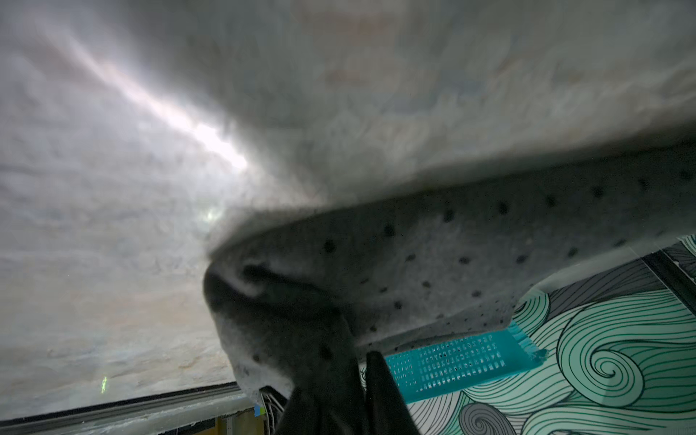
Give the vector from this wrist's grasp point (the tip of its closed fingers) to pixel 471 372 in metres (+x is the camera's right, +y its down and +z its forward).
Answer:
(0.229, 0.211, 0.346)

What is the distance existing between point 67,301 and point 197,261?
42mm

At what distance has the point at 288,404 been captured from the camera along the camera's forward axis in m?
0.066

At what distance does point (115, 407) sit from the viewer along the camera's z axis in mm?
233

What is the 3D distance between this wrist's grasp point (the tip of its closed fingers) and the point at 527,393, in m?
0.799

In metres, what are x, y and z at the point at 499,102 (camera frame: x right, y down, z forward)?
(0.039, -0.027, 0.062)

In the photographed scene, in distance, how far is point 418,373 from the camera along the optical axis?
487 millimetres

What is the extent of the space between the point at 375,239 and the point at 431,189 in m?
0.026

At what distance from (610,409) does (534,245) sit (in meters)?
0.799

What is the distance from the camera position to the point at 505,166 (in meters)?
0.084

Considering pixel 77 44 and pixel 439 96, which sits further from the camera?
pixel 439 96

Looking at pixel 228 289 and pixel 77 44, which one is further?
pixel 228 289

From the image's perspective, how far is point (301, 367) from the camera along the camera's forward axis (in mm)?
78

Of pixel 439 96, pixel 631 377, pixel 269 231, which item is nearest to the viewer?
pixel 439 96

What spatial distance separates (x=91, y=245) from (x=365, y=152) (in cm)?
7.4

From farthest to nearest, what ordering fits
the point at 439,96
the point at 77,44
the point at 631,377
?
the point at 631,377
the point at 439,96
the point at 77,44

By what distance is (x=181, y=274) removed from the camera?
0.084 m

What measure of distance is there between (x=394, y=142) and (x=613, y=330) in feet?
2.759

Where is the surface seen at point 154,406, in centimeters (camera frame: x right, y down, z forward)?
(-20.1, 18.7, 25.7)

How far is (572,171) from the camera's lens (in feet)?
0.284

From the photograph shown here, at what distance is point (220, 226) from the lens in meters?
0.069

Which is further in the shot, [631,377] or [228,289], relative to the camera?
[631,377]

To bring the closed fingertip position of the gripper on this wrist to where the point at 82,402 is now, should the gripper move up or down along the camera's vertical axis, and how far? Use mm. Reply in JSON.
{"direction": "down", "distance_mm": 83}

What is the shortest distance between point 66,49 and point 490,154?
9.5 cm

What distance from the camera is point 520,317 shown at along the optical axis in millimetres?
671

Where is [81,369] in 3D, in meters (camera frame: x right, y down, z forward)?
(-0.142, 0.076, 0.130)

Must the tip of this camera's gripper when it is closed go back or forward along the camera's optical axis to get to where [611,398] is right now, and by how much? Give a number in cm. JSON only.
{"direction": "forward", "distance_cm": 44.9}
